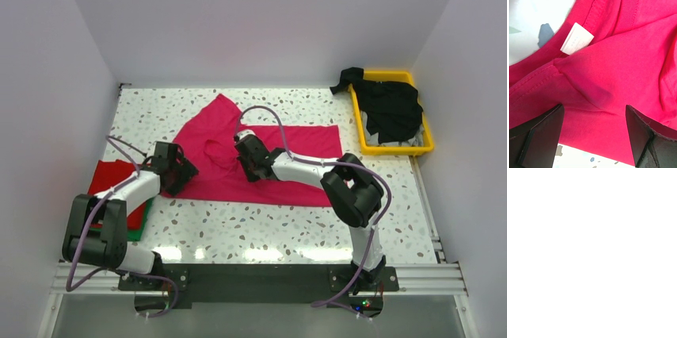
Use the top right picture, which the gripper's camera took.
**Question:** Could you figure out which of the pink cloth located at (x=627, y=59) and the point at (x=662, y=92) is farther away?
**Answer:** the point at (x=662, y=92)

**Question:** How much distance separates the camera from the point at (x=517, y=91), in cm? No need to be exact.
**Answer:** 11 centimeters

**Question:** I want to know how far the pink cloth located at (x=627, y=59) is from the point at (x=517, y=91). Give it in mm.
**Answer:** 110 millimeters

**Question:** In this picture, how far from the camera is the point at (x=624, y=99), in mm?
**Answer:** 169 millimeters

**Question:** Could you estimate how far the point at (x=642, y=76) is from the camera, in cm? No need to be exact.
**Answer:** 17 centimeters

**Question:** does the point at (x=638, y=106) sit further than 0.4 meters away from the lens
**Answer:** nope

